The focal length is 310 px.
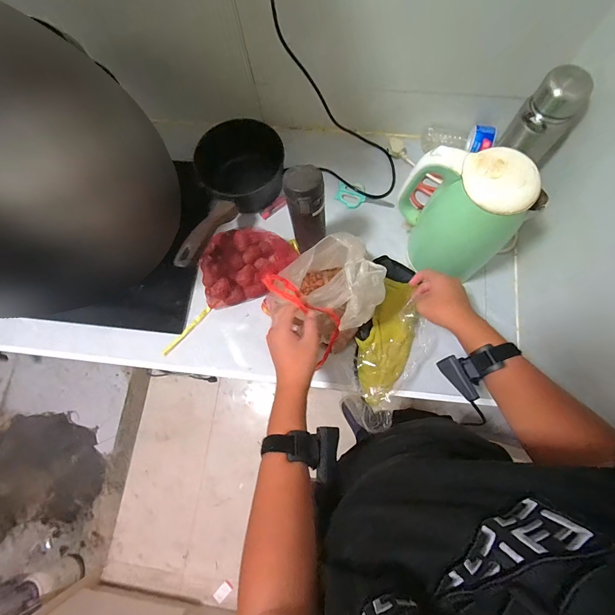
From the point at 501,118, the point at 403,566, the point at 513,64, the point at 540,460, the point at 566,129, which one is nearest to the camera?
the point at 403,566

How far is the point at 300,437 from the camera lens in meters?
0.38

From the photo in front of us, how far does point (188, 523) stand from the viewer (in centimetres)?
123.1

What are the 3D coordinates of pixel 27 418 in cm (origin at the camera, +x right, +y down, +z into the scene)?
(-121.7, 48.9, 138.0)

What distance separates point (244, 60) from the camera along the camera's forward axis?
0.64m

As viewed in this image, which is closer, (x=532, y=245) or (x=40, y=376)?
(x=532, y=245)

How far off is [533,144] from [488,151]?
0.16 m

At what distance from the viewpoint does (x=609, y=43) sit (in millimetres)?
468

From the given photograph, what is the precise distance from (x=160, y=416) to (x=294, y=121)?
124.3 centimetres

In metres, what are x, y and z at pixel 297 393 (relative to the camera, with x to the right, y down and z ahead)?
(-0.012, 0.118, 0.418)

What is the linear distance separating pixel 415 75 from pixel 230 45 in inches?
16.83

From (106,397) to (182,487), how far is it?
524 millimetres

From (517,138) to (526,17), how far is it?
191 millimetres

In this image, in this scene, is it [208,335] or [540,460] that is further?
[208,335]

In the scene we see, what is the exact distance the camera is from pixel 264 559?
297 millimetres

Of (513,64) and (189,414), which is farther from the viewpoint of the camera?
(189,414)

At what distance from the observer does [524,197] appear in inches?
16.66

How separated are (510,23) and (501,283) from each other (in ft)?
1.50

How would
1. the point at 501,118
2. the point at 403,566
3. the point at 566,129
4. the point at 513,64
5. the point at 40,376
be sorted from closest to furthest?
the point at 403,566 < the point at 566,129 < the point at 513,64 < the point at 501,118 < the point at 40,376

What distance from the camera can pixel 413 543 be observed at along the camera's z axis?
0.26m

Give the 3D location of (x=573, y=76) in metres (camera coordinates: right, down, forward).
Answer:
(0.389, -0.335, 0.457)

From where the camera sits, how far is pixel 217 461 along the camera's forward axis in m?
1.29

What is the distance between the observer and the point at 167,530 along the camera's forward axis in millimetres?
1242
